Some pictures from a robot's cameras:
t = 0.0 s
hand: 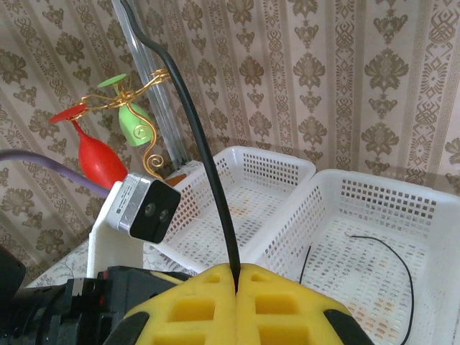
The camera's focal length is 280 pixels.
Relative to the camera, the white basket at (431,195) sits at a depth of 18.8 inches.
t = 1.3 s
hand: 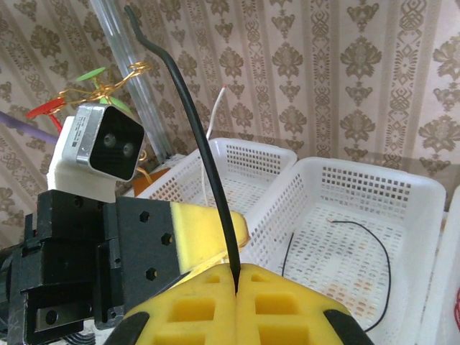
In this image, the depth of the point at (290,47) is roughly 21.7 inches.
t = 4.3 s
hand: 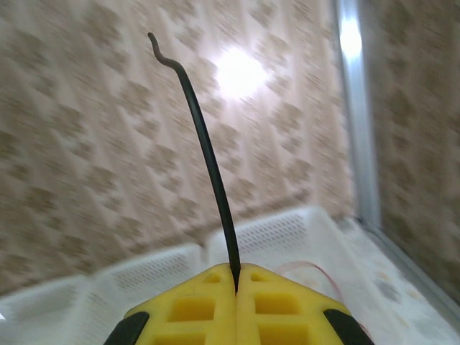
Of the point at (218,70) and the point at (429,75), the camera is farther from the point at (218,70).
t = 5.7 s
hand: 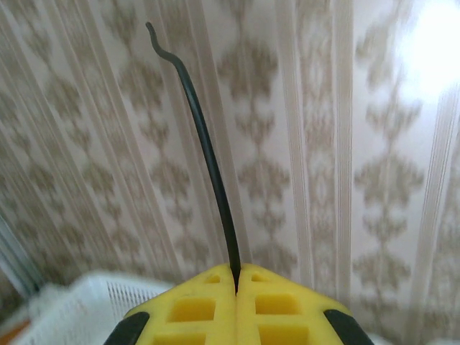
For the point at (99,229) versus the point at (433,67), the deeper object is the point at (99,229).
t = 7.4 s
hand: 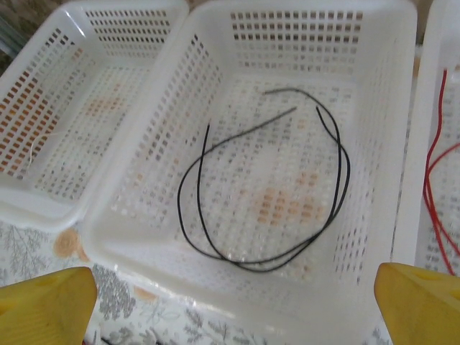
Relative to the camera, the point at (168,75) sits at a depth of 13.2 inches.
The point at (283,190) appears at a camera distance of 13.3 inches.
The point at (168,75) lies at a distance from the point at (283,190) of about 7.7 inches.
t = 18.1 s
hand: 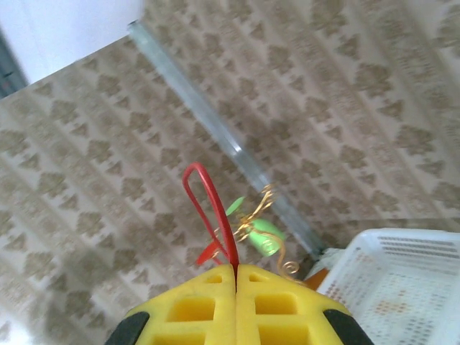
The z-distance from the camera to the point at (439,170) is 20.0 inches.
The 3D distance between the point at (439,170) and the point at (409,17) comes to 10.9 inches.
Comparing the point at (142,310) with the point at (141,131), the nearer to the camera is the point at (142,310).
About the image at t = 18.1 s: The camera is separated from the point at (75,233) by 27.9 inches.
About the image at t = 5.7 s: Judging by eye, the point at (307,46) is 10.6 inches from the camera.
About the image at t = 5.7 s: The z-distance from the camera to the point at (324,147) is 12.2 inches.
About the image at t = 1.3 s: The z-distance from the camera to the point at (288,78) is 23.3 inches.
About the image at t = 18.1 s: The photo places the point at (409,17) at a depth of 15.4 inches.
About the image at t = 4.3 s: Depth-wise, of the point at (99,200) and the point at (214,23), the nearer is the point at (214,23).
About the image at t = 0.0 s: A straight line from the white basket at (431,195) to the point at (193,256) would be 18.4 inches long.
